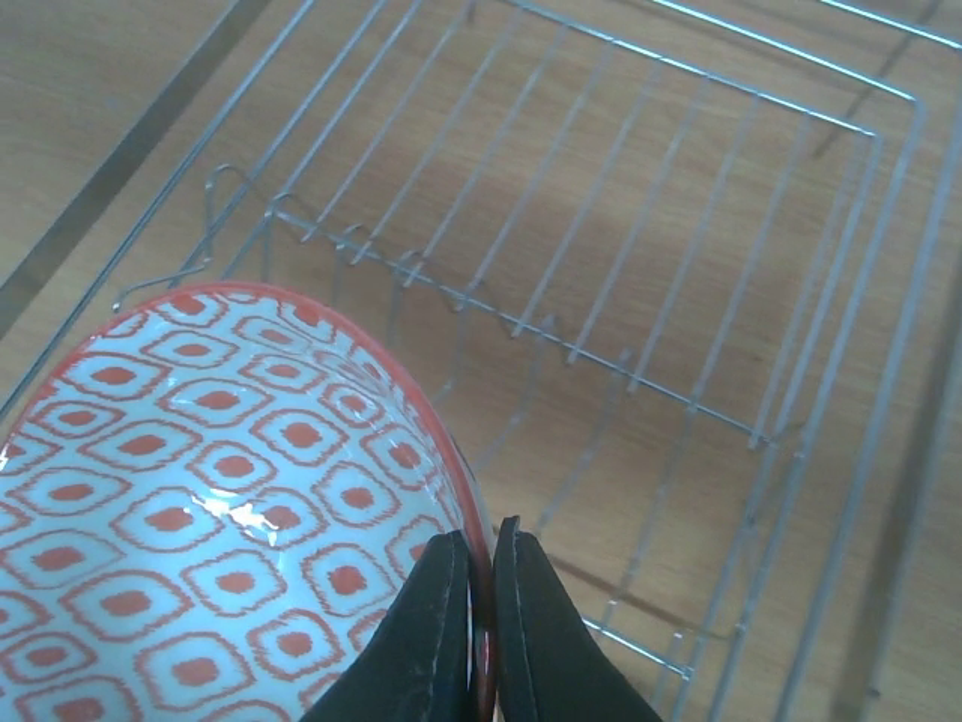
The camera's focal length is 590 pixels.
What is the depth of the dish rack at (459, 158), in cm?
33.4
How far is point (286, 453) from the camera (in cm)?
13.9
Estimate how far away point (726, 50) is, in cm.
37.5
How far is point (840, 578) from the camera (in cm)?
27.7
